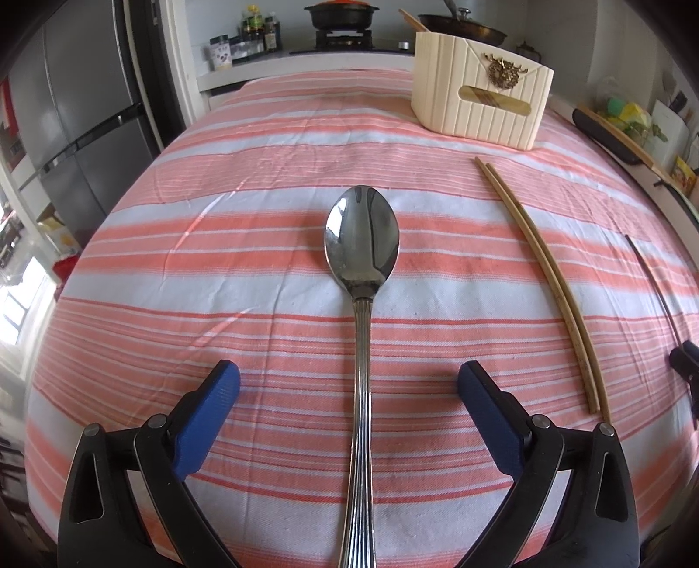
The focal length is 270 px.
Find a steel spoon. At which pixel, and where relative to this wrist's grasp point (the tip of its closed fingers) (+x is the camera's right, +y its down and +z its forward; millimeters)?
[361, 271], offset (7, -44, 4)

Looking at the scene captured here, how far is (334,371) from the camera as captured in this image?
0.366 feet

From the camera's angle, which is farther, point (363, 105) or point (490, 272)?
point (363, 105)

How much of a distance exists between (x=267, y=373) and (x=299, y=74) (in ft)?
2.243

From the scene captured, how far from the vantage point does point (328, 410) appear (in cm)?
10.1

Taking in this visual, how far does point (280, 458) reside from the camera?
0.290ft

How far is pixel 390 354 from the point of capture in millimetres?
116

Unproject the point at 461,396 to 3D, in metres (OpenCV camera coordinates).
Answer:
(0.048, 0.045, 0.100)

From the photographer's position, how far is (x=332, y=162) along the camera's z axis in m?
0.212

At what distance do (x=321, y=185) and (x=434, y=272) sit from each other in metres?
0.107

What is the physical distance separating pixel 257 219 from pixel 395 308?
4.27 inches

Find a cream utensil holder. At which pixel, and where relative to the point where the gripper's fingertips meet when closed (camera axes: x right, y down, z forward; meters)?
(480, 101), offset (0.151, -0.246, 0.091)

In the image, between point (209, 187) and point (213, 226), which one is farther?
point (209, 187)

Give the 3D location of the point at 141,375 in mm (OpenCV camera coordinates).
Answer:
(-107, 45, 105)

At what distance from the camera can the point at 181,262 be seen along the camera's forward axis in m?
0.150

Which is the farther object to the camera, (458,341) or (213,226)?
(213,226)

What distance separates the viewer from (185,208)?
0.604 ft

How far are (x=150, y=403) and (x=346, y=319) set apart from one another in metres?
0.108

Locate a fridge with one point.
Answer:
[78, 109]

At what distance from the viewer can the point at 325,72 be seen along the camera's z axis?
50.5 cm
